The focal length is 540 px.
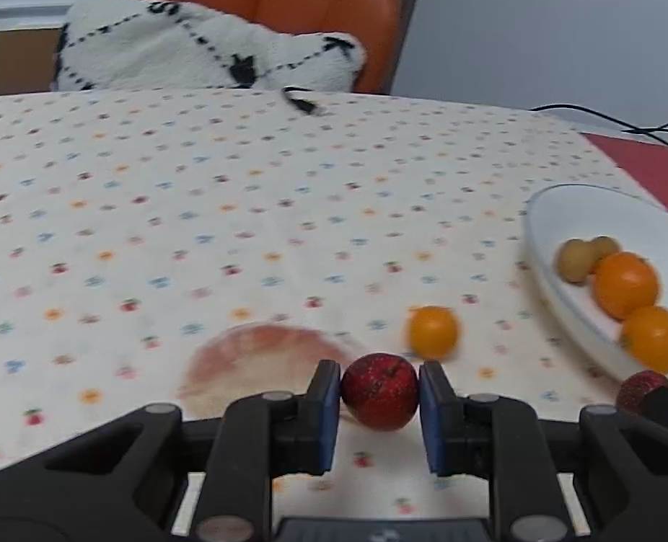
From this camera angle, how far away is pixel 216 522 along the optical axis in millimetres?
65

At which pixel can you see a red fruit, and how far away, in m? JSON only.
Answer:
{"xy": [379, 389], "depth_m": 0.140}

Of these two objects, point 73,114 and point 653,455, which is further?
point 73,114

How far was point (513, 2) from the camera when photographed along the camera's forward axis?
49.63 inches

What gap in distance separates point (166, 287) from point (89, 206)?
0.272 ft

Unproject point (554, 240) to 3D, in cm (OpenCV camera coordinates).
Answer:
(14.0, -1.9, 32.1)

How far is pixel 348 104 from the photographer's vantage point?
0.48m

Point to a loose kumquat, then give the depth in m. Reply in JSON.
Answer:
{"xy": [432, 331], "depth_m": 0.242}

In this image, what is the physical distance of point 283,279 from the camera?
27.7 cm

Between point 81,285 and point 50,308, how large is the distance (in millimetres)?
21

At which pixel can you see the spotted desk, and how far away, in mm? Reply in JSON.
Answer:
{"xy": [28, 212], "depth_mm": 273}

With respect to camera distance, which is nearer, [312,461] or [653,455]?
[653,455]

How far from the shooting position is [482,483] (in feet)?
0.66

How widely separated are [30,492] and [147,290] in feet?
0.64

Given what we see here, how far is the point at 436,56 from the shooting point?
5.314 feet

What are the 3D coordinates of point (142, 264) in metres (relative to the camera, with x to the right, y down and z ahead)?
(-0.098, -0.003, 0.263)

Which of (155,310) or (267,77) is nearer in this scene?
(155,310)

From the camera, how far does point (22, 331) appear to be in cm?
21.2

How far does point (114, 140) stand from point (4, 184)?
91 mm

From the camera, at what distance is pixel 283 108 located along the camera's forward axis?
44.4cm
